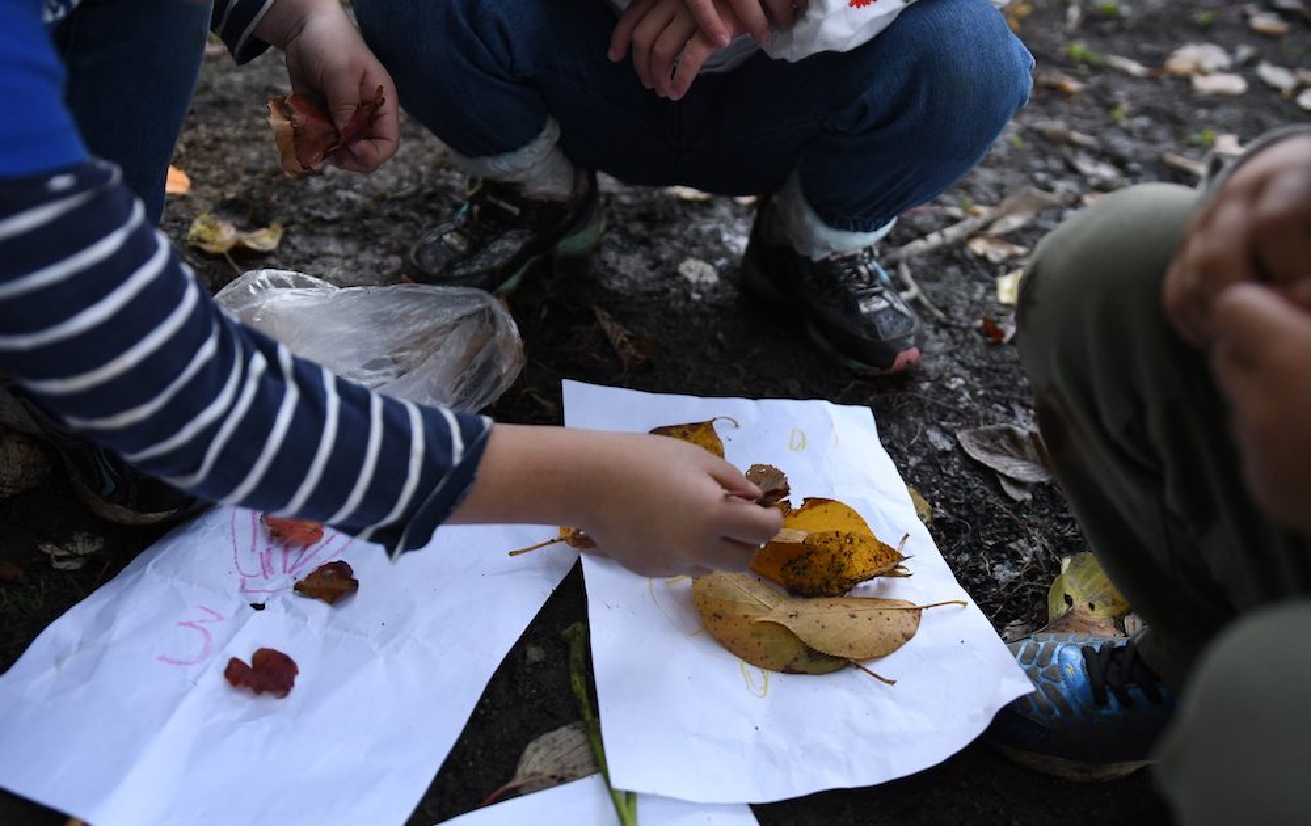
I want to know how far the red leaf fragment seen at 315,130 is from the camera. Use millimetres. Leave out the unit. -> 830
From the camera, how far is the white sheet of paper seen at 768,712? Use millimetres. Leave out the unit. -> 726
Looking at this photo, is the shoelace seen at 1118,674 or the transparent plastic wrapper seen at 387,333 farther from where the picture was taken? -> transparent plastic wrapper
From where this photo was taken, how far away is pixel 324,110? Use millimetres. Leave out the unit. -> 851
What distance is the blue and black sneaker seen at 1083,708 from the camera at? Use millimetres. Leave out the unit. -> 711
